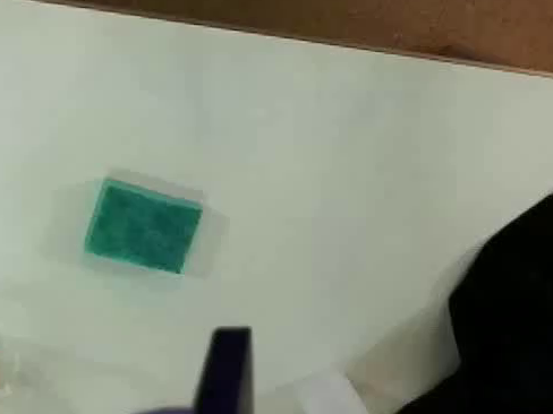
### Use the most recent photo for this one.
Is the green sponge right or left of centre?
Left.

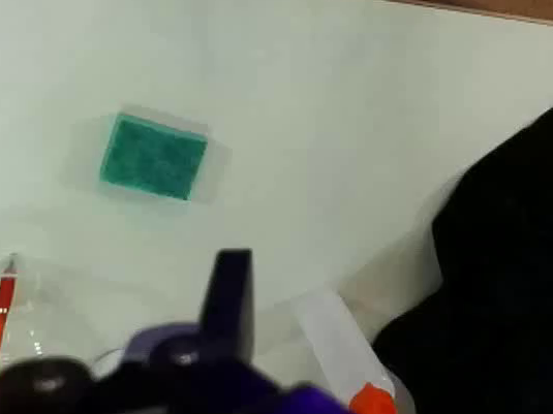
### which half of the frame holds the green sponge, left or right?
Left.

